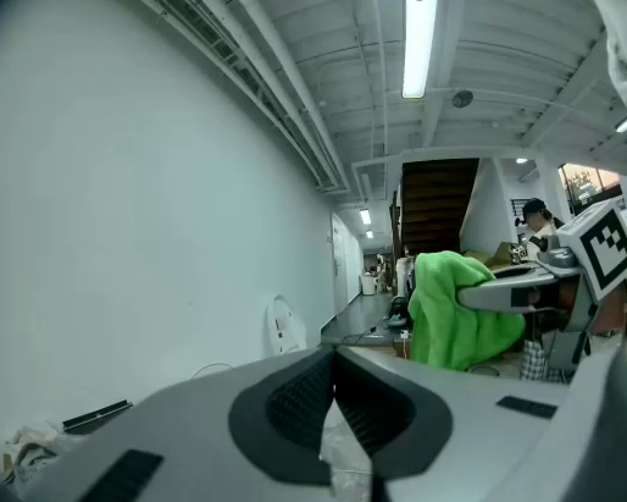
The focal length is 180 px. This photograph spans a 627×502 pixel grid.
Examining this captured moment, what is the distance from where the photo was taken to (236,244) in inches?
45.66

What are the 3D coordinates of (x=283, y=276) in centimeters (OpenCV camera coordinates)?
(-27.3, 23.2, 166.1)

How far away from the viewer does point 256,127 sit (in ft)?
4.64

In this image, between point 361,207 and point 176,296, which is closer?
point 176,296

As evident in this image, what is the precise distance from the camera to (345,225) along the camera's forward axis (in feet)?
13.03

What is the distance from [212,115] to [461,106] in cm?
199.0

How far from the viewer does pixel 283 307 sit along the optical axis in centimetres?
147.1

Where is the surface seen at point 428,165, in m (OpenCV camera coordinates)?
(1.611, -1.232, 2.192)

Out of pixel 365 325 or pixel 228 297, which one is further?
pixel 365 325

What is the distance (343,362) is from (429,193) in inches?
122.07

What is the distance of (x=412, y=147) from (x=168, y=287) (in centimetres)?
292.9

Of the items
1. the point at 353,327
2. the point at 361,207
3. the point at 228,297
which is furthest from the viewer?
the point at 361,207

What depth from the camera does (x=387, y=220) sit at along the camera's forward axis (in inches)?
145.09

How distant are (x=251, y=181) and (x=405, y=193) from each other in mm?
2302

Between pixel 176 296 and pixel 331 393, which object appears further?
pixel 176 296

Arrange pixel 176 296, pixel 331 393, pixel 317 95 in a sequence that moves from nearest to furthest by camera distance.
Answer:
1. pixel 331 393
2. pixel 176 296
3. pixel 317 95

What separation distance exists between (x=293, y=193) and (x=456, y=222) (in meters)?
2.92

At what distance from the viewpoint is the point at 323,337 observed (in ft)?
7.71

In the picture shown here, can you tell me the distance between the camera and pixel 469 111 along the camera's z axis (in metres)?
1.38

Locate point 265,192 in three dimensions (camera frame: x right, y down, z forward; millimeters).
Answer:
(-411, -496, 1514)

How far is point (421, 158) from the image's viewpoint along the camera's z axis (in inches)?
78.87

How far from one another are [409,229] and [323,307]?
207.4 cm

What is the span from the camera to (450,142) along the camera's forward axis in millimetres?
1873
